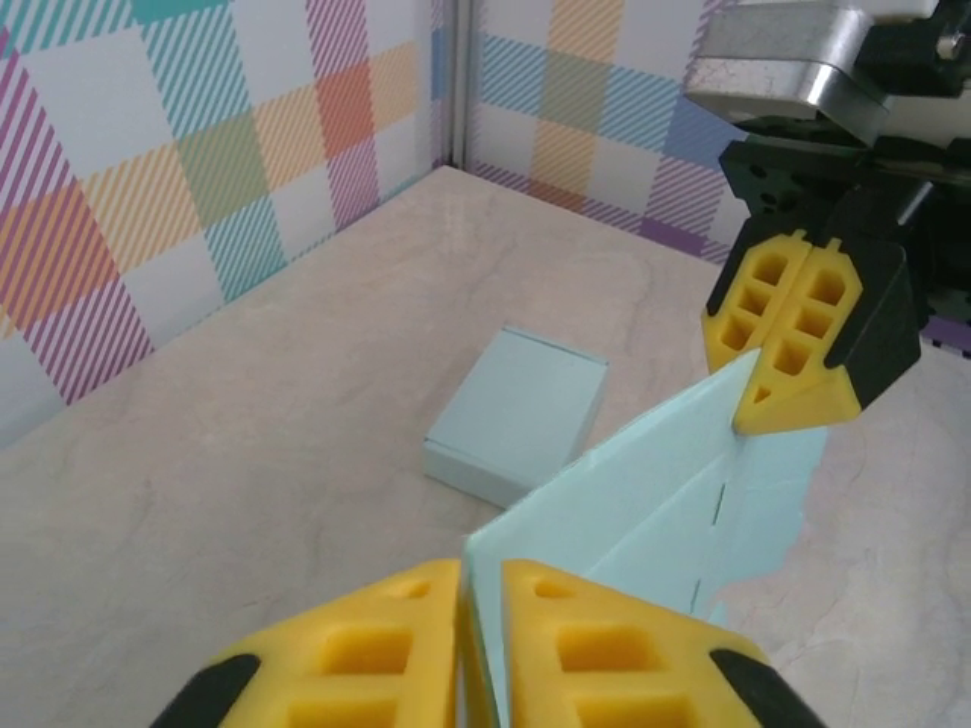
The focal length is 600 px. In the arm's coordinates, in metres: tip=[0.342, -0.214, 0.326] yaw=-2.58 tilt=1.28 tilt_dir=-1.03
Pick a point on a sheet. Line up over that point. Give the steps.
Sheet: pixel (668, 486)
Where the gripper would land: below the picture
Offset right in the picture ≈ 0.056 m
Offset up in the picture ≈ 0.055 m
Picture right, in the arm's axes = (cos(yaw), sin(yaw)) = (cos(-2.58), sin(-2.58)) = (-0.846, -0.533)
Picture up, in the arm's axes = (-sin(yaw), cos(yaw)) = (0.533, -0.846)
Move = offset right × picture right + offset up × picture up = 0.056 × (-0.846, -0.533) + 0.055 × (0.533, -0.846) = (-0.018, -0.076) m
Goal = tip + move = (0.342, -0.214) + (-0.018, -0.076) = (0.324, -0.290) m
Length of the move = √((-0.018)² + (-0.076)²) = 0.078 m
Lined up before the move (within 0.02 m)? 0.078 ≥ 0.02, so no
